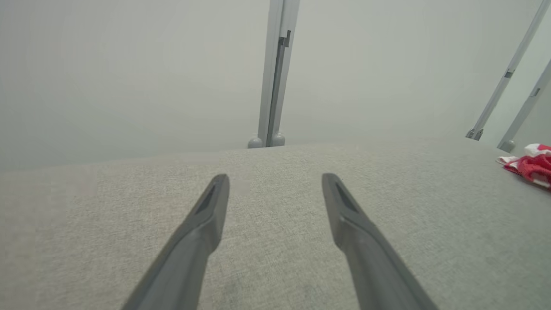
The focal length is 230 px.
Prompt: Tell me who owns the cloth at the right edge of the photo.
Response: Can't tell from the photo.

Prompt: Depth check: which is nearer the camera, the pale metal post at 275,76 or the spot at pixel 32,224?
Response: The spot at pixel 32,224.

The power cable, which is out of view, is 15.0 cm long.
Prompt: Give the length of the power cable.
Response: 15.0 cm

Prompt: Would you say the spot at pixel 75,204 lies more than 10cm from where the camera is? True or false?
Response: True.

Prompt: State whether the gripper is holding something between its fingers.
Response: No, there is nothing between the gripper's fingers.

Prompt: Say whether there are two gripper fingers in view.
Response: Yes, there are two.

